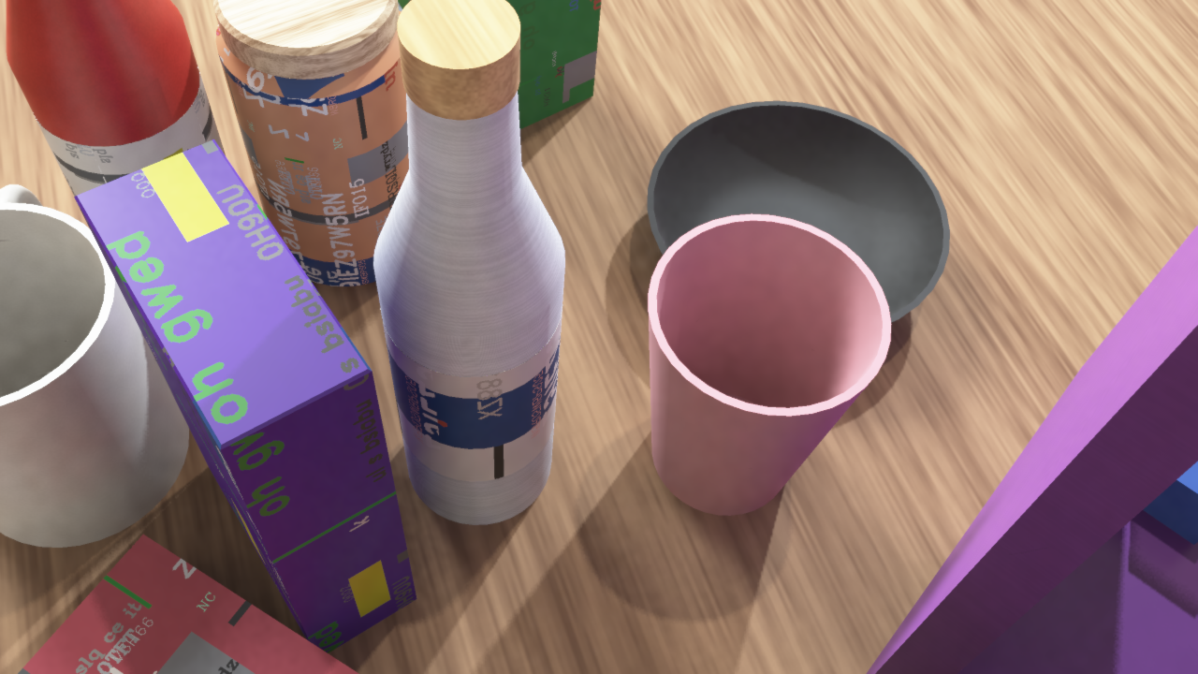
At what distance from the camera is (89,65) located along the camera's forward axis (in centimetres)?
36.9

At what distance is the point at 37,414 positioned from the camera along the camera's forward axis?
35.9cm

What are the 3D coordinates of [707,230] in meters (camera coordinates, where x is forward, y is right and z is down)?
(0.403, 0.039, -0.039)

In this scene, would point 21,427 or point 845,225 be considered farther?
point 845,225

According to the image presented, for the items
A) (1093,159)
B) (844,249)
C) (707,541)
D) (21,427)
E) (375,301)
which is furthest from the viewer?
(1093,159)

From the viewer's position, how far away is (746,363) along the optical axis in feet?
1.536

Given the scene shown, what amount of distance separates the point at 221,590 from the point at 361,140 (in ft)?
0.574

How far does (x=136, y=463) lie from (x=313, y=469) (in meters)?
0.144

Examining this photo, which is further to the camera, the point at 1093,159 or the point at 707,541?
the point at 1093,159

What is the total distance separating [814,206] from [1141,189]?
17.7cm

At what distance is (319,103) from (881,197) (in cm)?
27.6

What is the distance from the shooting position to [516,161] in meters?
0.304

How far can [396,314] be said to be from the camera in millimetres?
338

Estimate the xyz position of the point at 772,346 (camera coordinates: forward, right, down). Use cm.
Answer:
(45.4, 7.1, 0.4)

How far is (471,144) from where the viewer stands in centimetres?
28.6

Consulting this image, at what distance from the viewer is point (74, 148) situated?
39.6 centimetres

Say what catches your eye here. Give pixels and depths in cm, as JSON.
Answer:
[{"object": "mug", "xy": [89, 409], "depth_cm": 37.5}, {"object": "box", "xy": [262, 386], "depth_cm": 28.3}]

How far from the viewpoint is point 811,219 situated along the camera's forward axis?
1.782 feet
